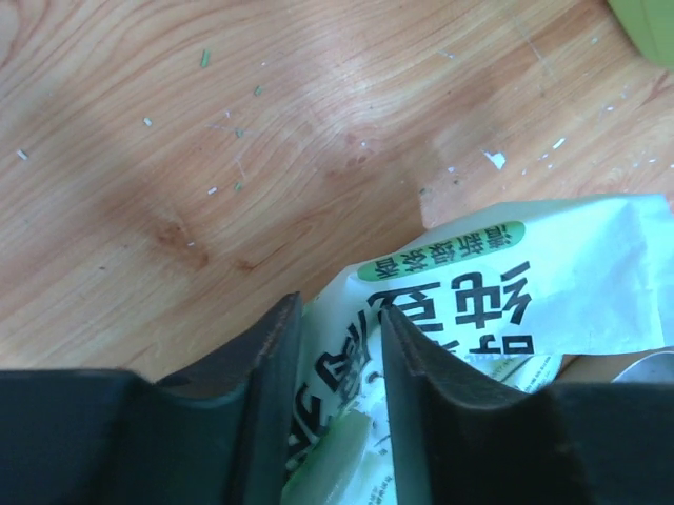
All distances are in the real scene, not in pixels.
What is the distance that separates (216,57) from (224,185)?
2.05 inches

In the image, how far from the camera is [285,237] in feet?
0.654

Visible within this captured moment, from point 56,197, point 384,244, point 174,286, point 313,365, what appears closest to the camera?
point 313,365

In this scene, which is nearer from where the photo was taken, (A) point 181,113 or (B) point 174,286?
(A) point 181,113

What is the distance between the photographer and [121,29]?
0.152 m

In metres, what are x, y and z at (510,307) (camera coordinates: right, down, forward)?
(0.060, 0.019, 0.148)

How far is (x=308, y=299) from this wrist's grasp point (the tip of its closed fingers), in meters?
0.067

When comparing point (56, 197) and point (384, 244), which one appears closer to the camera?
point (56, 197)

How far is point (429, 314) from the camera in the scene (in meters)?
0.144

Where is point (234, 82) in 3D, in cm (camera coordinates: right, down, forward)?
(-4.5, -7.2, 17.0)

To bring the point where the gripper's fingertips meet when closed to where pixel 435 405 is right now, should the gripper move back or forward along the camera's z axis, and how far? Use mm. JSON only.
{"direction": "back", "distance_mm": 95}

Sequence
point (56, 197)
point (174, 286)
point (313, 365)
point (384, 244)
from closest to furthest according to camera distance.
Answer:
1. point (313, 365)
2. point (56, 197)
3. point (174, 286)
4. point (384, 244)

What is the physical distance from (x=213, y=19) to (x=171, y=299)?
0.121 metres

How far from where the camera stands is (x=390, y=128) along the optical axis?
0.649 feet

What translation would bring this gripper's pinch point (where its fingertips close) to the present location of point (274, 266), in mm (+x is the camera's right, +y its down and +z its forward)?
(-33, -13, 53)

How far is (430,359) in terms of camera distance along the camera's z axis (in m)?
0.090

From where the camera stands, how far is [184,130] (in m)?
0.170

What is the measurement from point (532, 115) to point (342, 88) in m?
0.108

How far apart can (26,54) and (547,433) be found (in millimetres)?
192

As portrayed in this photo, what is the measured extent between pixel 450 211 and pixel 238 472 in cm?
18.5

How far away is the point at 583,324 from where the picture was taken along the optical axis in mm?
152

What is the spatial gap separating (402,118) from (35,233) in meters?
0.167

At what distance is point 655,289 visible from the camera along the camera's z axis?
5.83 inches

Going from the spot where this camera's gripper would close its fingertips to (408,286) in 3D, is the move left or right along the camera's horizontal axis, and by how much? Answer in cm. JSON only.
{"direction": "right", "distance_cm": 2.3}

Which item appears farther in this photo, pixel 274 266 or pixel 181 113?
pixel 274 266

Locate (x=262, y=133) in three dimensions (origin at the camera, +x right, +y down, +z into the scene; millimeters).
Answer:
(-35, -54, 180)

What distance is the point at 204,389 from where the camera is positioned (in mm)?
66
